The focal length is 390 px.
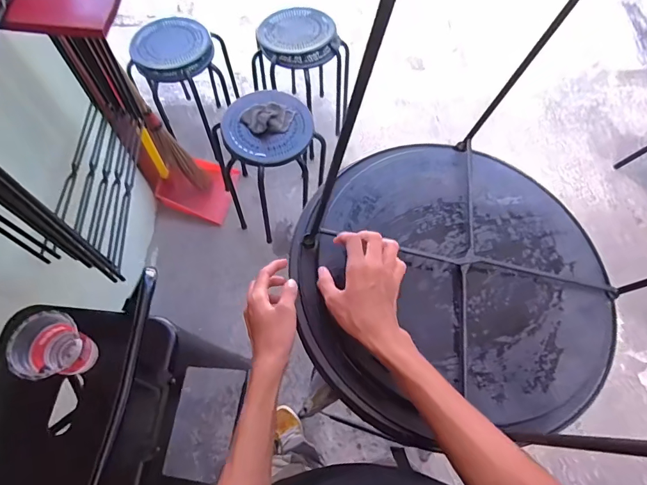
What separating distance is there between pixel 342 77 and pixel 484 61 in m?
1.007

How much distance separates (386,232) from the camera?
590 millimetres

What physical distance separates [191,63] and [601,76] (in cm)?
197.1

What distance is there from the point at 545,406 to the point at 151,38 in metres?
1.495

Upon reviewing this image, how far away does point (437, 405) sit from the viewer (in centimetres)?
38.6

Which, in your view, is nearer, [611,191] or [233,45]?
[611,191]

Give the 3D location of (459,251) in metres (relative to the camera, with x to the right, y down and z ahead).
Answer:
(0.196, 0.013, 0.585)

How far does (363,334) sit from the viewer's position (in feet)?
1.441

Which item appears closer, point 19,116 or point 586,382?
point 586,382

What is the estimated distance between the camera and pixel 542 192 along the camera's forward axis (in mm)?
661

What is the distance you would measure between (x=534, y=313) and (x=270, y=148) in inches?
33.75

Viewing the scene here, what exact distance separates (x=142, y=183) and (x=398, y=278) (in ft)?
3.948

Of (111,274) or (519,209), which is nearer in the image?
(519,209)

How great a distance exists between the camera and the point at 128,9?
2261 mm

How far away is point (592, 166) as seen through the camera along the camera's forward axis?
1.808 meters

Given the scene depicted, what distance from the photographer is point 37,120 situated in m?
0.828

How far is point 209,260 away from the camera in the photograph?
4.809 ft

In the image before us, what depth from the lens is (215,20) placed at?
7.555ft

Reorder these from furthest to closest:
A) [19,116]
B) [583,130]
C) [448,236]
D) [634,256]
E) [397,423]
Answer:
1. [583,130]
2. [634,256]
3. [19,116]
4. [448,236]
5. [397,423]

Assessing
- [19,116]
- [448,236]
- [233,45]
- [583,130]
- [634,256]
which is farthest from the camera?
[233,45]

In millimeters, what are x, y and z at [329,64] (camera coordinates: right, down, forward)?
(22, -812, 1794)

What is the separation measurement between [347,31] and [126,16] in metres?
1.305

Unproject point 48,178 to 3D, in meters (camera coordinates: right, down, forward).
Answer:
(-0.627, -0.146, 0.860)
